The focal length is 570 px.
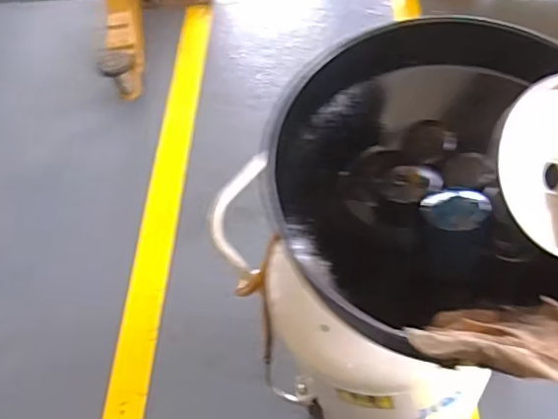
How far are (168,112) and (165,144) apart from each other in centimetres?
13.9

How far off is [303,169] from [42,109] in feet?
5.593

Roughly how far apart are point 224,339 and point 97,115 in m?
1.006

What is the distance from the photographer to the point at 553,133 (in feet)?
1.735

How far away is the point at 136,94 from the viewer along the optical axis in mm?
2163

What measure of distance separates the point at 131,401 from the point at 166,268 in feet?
1.214

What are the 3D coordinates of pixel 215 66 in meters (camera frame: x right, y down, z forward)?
(-0.209, -0.517, 2.148)

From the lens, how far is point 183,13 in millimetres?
2335

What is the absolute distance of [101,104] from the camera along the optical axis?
86.55 inches

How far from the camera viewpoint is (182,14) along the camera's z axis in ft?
7.658

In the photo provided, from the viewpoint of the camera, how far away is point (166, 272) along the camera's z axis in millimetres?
1726

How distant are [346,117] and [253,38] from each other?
1640 mm

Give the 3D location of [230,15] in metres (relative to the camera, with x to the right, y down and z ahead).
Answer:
(-0.172, -0.771, 2.346)

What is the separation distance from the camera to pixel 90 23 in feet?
7.198

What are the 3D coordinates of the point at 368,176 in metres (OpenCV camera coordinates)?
(0.115, -0.041, 0.706)

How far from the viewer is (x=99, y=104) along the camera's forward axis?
2.199m

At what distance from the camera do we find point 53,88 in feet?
7.168
